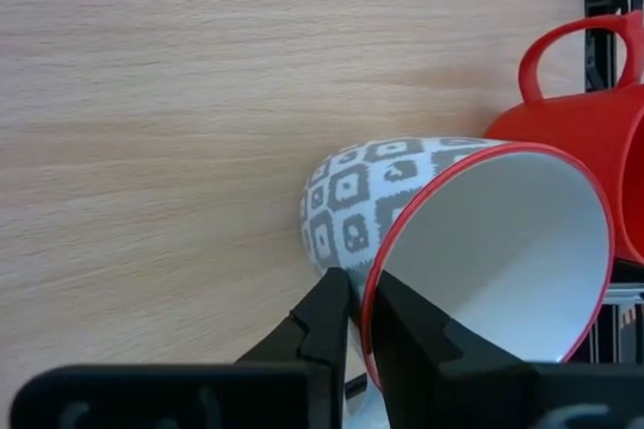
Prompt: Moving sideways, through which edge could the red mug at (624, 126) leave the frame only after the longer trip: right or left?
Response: left

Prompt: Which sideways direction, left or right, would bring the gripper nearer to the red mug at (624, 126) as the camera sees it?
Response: right

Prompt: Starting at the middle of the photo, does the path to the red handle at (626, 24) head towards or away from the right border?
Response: towards

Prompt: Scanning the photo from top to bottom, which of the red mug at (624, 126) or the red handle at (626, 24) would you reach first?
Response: the red handle

